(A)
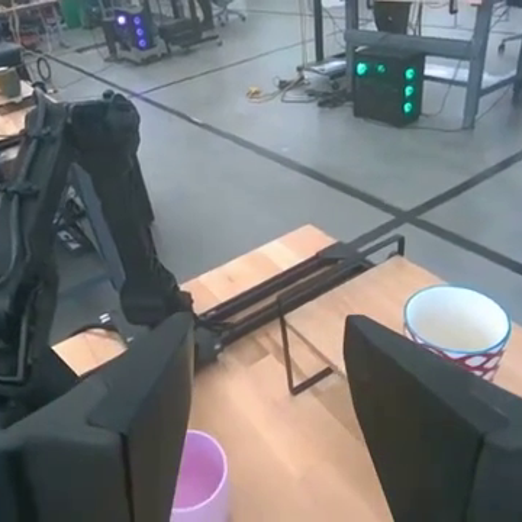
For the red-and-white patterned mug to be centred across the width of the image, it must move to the left.
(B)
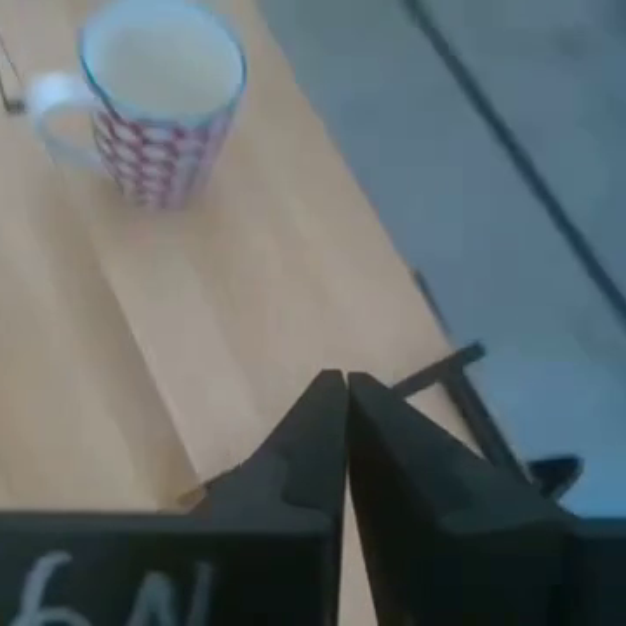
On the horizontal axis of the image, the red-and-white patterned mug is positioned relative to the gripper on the left.
